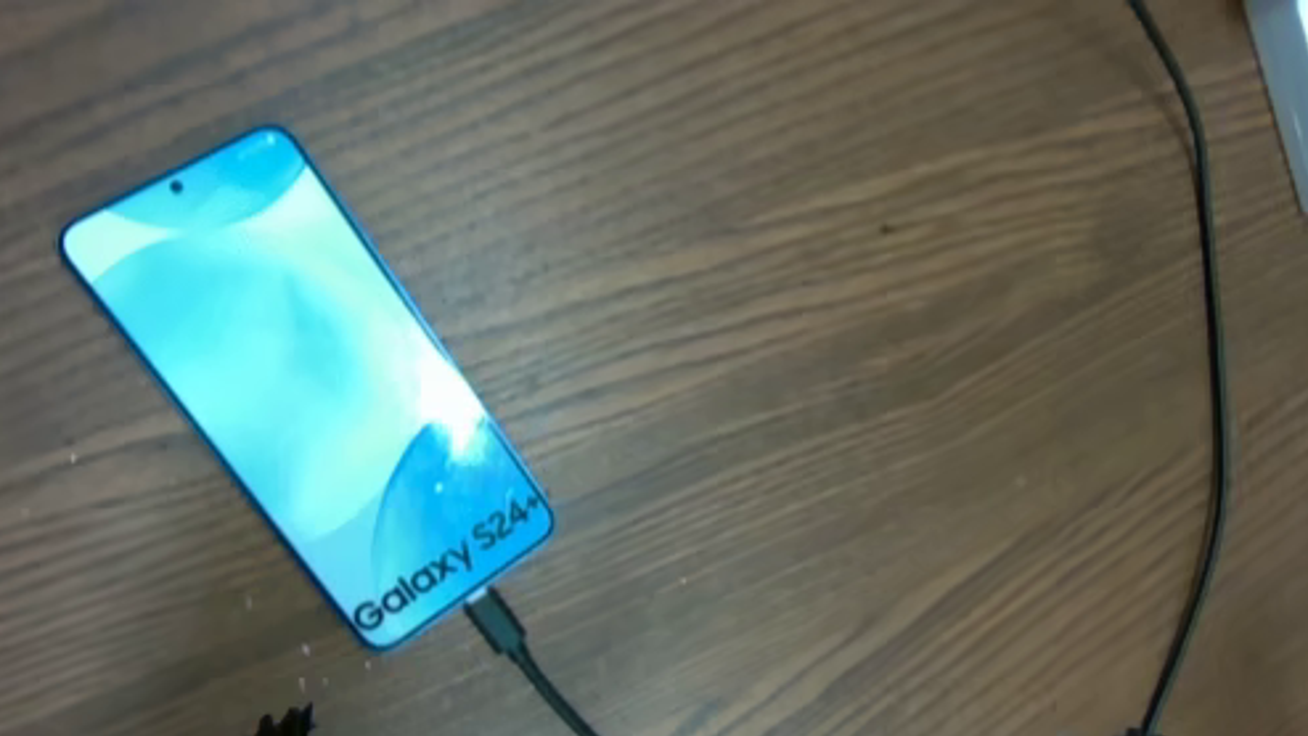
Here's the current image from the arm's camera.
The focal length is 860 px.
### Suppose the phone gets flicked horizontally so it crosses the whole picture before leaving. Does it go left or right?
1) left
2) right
2) right

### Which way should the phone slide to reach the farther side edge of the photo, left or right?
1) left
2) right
2) right

